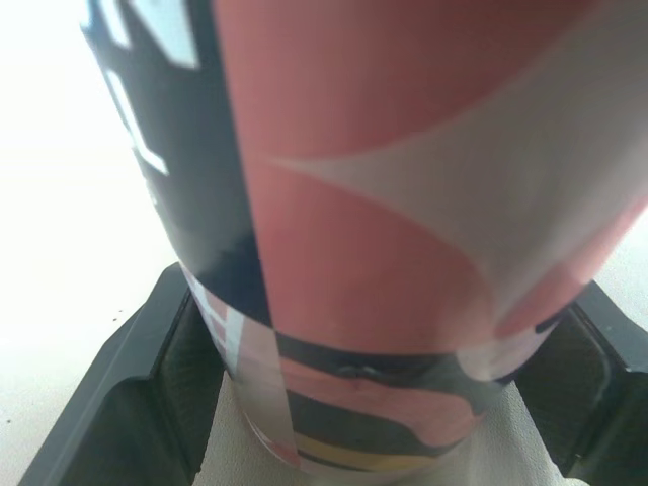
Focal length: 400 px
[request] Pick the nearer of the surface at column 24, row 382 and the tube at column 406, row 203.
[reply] the tube at column 406, row 203
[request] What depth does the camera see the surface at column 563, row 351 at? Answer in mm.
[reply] 65 millimetres
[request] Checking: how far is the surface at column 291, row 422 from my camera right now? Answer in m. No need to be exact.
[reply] 0.06 metres
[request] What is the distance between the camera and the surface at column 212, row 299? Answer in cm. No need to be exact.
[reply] 5 centimetres
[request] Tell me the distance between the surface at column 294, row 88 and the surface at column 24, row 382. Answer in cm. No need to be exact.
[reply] 9 centimetres
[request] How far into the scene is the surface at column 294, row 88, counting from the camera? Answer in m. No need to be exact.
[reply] 0.03 metres
